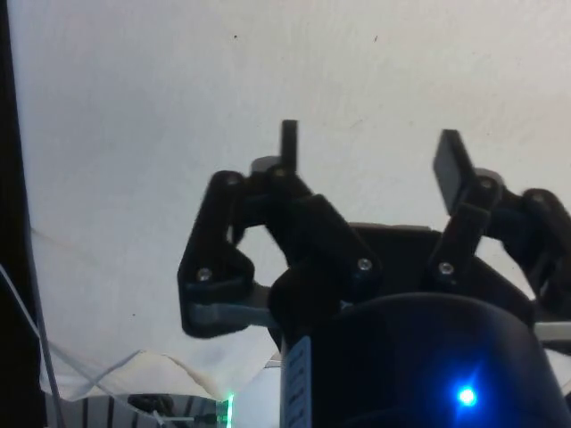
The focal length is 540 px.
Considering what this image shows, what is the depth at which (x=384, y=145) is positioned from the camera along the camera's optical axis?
0.525 metres

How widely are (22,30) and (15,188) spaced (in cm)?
18.1

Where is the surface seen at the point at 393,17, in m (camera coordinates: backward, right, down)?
(-0.439, 0.086, -0.166)

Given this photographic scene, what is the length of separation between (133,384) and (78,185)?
0.372 meters

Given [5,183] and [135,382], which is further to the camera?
[135,382]

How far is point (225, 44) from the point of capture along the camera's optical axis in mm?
453

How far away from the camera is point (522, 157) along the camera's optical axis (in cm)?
53.7

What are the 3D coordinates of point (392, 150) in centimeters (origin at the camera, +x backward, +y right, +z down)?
(-52.9, 10.2, -7.1)

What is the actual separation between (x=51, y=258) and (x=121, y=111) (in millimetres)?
232

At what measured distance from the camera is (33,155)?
53.3cm

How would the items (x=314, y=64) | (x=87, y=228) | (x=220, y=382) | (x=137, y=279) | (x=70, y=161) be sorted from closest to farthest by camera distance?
1. (x=314, y=64)
2. (x=70, y=161)
3. (x=87, y=228)
4. (x=137, y=279)
5. (x=220, y=382)

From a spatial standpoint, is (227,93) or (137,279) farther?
(137,279)

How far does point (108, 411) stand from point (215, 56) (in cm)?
65.2

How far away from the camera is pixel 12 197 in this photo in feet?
1.880

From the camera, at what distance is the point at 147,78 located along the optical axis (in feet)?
1.558

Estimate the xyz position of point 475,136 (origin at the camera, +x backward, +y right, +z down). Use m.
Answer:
(-0.520, 0.179, -0.083)

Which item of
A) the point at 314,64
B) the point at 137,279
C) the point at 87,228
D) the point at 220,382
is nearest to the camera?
the point at 314,64

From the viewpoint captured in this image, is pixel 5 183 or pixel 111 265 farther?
pixel 111 265

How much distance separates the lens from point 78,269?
64.9cm

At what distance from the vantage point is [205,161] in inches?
21.18

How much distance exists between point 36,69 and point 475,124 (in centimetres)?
39.5

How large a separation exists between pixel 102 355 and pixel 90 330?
5.8 cm

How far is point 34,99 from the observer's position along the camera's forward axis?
1.608ft
